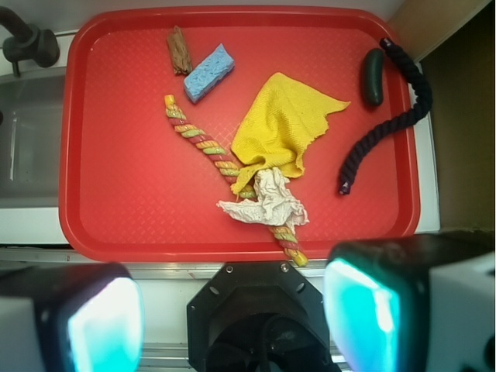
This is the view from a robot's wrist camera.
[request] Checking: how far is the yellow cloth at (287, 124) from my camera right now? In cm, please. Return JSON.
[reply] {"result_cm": 27.3}
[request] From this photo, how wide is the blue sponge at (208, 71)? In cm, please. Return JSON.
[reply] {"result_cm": 2.8}
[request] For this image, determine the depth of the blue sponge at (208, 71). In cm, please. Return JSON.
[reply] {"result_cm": 28.3}
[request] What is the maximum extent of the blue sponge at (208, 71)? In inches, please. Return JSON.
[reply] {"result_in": 2.6}
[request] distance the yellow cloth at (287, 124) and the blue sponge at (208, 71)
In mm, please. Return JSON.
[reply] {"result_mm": 106}
